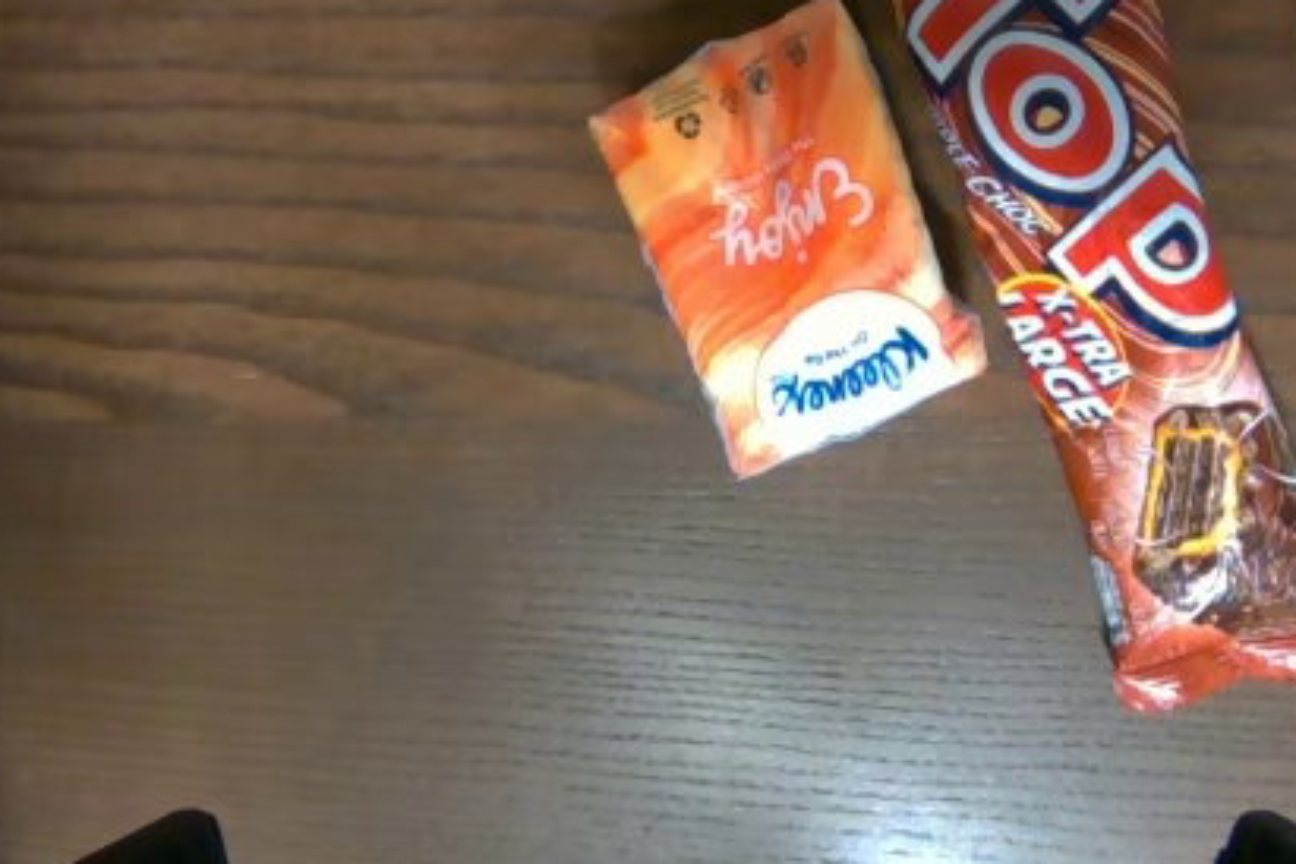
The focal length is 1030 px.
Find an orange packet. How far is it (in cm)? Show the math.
Position in the image: (755, 159)
Endpoints: (709, 44), (869, 429)
Span in pixels = √((869 − 709)² + (429 − 44)²) = 417 px
Physical span ≈ 7.5 cm
Distance from the camera = focal length × physical span ÷ span in pixels = 1030 × 7.5 ÷ 417 = 18.5 cm
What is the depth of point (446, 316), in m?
0.225
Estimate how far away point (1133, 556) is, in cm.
19.8
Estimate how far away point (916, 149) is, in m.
0.205
